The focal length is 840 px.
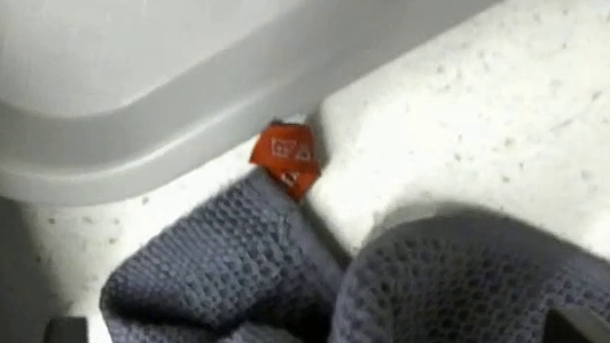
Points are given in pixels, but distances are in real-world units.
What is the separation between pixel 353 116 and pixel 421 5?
0.131 feet

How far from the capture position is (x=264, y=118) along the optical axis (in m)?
0.22

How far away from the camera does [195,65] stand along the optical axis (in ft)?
0.74

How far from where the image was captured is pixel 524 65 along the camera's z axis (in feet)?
0.80

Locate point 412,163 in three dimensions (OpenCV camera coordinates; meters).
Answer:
(0.030, -0.002, 0.253)

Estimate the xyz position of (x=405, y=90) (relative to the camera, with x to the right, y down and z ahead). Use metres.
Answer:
(0.027, -0.022, 0.242)

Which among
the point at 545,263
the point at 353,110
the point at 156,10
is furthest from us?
the point at 545,263

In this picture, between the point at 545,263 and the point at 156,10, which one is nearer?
the point at 156,10

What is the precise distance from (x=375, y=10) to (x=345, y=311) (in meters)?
0.08

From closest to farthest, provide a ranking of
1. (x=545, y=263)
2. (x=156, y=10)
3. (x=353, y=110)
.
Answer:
(x=156, y=10) → (x=353, y=110) → (x=545, y=263)

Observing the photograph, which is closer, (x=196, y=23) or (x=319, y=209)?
(x=196, y=23)

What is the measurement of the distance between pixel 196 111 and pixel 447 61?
0.229ft

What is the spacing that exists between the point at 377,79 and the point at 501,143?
42 mm

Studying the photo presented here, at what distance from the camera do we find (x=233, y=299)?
10.14 inches

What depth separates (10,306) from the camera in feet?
0.84

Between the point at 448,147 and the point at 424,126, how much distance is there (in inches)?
0.39

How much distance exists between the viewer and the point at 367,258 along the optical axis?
0.24 meters

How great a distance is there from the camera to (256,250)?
0.815 feet

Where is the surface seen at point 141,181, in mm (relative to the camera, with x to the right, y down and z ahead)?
(-44, 3, 224)

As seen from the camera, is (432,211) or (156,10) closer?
(156,10)

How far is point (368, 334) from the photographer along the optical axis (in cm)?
22.5

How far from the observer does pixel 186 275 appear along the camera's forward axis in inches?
9.97

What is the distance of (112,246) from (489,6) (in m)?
0.12
